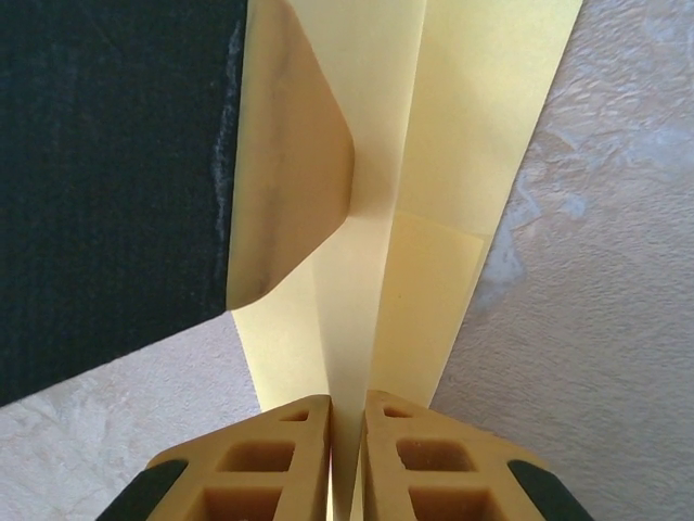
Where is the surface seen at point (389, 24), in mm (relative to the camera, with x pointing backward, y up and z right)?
(-99, 55, 11)

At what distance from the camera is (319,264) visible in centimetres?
10.7

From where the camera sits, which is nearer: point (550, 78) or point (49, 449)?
point (550, 78)

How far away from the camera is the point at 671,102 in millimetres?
75

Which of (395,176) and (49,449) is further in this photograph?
(49,449)

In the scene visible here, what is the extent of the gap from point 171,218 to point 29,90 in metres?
0.015

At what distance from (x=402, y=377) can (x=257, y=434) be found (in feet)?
0.118

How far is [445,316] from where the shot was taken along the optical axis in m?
0.092

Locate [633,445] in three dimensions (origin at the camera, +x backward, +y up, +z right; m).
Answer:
(-0.076, -0.034, 0.052)

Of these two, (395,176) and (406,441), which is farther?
(395,176)

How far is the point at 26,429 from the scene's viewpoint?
169 mm

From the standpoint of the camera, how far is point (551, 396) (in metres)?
0.083

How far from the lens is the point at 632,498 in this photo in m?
0.076

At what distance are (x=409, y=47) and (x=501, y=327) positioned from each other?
65mm

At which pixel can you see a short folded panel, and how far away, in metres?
(428, 294), 0.093 metres

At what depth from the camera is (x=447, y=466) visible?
73 mm

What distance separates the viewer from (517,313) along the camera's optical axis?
8.6cm
